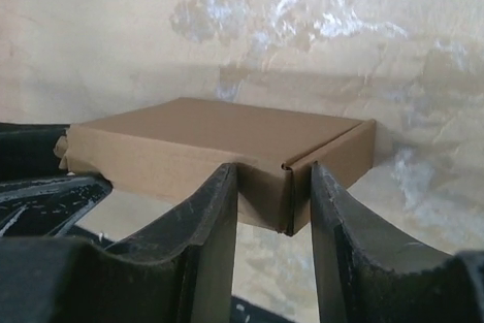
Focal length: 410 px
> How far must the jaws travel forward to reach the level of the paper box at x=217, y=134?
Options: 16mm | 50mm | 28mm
28mm
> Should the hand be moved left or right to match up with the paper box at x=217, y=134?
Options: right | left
left
